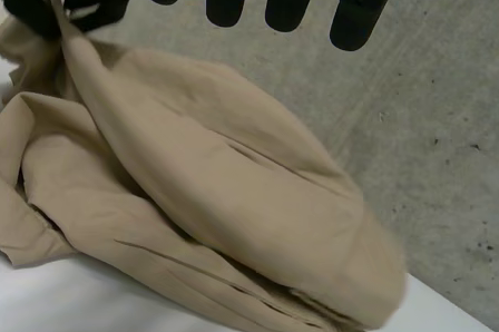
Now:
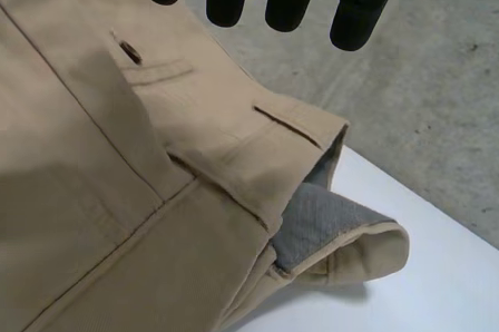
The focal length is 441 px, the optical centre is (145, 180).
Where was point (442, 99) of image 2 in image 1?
[413, 183]
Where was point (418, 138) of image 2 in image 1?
[395, 216]
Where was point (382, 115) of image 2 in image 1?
[363, 195]
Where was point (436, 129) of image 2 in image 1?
[409, 209]
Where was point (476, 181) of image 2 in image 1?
[446, 254]
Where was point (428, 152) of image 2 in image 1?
[404, 228]
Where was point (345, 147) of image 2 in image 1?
hidden
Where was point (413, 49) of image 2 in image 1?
[386, 140]
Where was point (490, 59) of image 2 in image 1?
[449, 152]
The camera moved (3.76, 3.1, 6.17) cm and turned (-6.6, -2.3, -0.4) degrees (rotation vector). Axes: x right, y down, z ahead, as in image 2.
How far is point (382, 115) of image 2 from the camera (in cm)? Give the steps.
Match in image 1: (363, 195)
Lens distortion: small
With the camera's turn undone = (363, 195) rotated by (6.6, 2.3, 0.4) degrees = (386, 146)
Shift in y = 146 - 115 = 31 px
Pixels from centre = 146 - 180 = -34 px
Depth = (focal length × move down - pixels from centre × move ahead) / shift = (441 × 3.1 - (-34) × 6.17) / 31 = (1367.1 - (-209.78)) / 31 = 1576.88 / 31 = 50.9 cm
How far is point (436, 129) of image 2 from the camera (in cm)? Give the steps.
Match in image 1: (409, 209)
Lens distortion: small
With the camera's turn undone = (409, 209) rotated by (6.6, 2.3, 0.4) degrees = (433, 160)
Shift in y = 160 - 129 = 31 px
Pixels from centre = 160 - 180 = -20 px
Depth = (focal length × move down - pixels from centre × move ahead) / shift = (441 × 3.1 - (-20) × 6.17) / 31 = (1367.1 - (-123.4)) / 31 = 1490.5 / 31 = 48.1 cm
